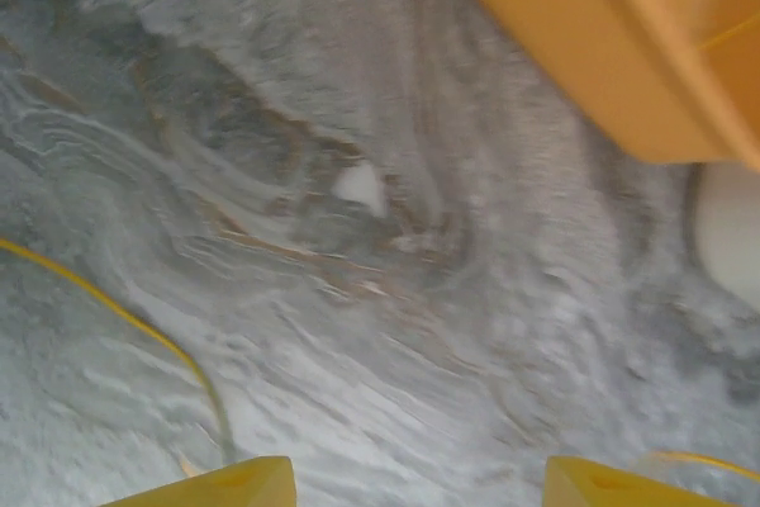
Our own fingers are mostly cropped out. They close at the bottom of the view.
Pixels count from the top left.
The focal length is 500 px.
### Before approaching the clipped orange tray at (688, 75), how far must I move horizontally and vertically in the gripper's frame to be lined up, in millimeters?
96 mm right; 67 mm up.

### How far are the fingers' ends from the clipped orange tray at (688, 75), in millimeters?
172 mm.

